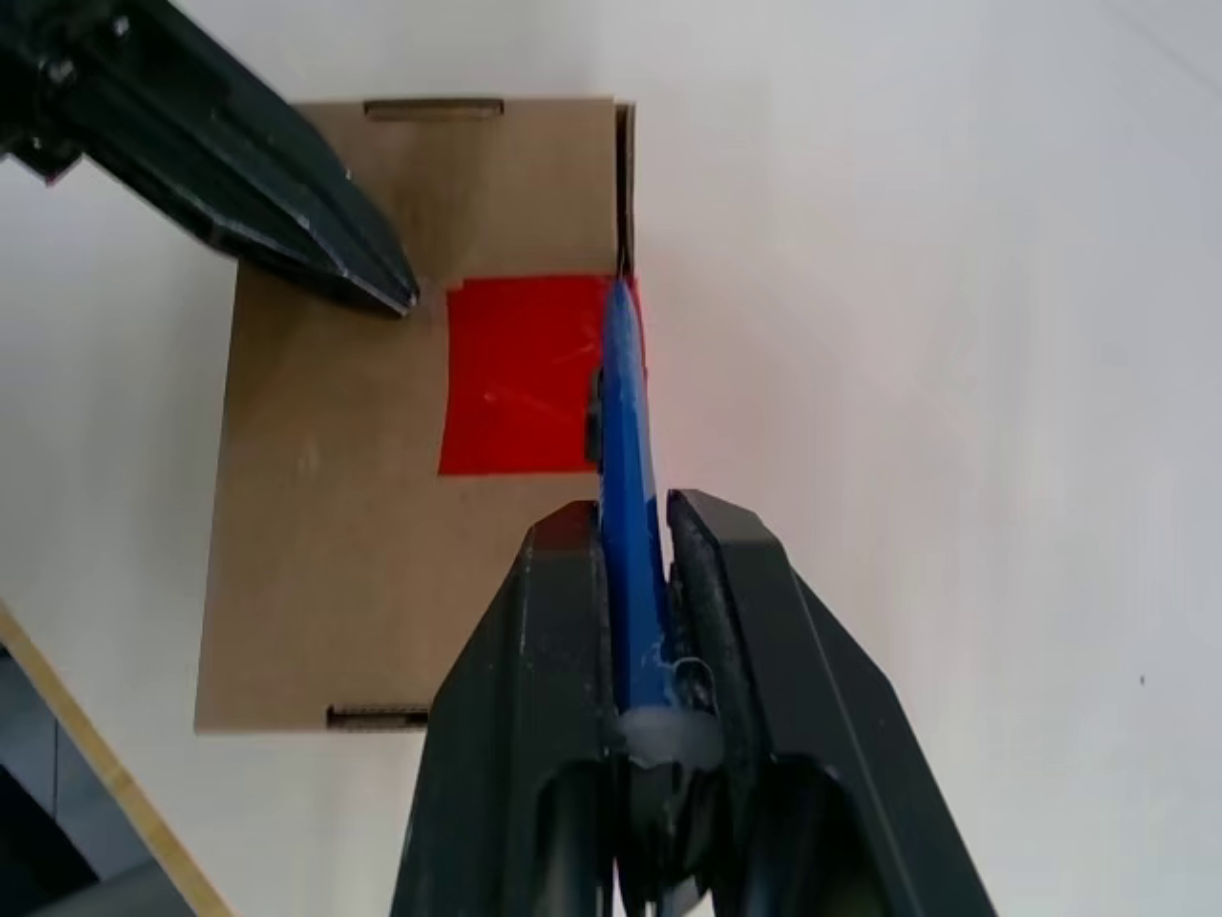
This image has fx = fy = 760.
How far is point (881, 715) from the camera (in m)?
0.061
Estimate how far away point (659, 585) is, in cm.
7.6
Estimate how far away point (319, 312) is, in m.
0.163
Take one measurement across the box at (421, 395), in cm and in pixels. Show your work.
Physical size ≈ 13.9 cm
Opposite edges: (388, 726), (451, 99)
Size in pixels = √((451 − 388)² + (726 − 99)²) = 630 px
